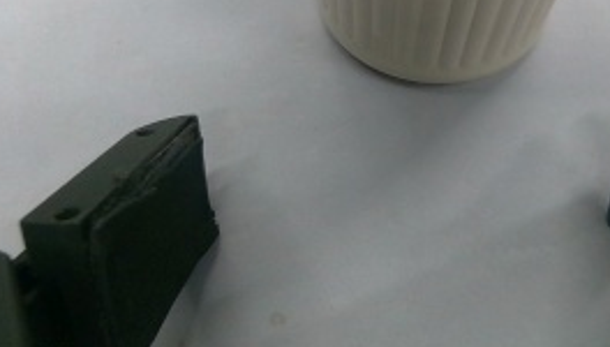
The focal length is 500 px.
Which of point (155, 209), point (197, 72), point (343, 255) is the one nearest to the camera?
point (155, 209)

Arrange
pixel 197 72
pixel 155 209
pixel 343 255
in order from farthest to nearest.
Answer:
1. pixel 197 72
2. pixel 343 255
3. pixel 155 209

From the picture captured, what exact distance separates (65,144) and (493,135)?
0.094 meters

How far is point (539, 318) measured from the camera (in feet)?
0.299

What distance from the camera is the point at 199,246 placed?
98 millimetres

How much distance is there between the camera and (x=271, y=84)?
0.117 metres

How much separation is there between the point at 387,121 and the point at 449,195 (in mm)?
22

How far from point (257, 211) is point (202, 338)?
0.085 feet

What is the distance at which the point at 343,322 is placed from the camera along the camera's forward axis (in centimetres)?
9.6

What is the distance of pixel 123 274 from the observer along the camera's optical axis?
0.231 ft

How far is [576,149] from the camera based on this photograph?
0.337 ft

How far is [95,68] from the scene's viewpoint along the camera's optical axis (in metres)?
0.124

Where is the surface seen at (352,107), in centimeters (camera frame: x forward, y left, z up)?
(11.3, -1.1, 1.5)

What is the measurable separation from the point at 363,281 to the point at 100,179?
0.050 meters

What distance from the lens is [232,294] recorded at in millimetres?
100

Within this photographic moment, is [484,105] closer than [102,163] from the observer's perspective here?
No

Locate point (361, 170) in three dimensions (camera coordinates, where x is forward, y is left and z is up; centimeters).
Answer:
(10.7, -1.2, 0.1)

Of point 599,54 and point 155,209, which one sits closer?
point 155,209

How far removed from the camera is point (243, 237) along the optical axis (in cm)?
10.4

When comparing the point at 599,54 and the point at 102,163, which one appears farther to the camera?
the point at 599,54

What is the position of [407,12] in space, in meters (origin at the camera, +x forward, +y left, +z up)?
(0.092, -0.020, 0.031)

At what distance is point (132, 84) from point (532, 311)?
0.100 metres
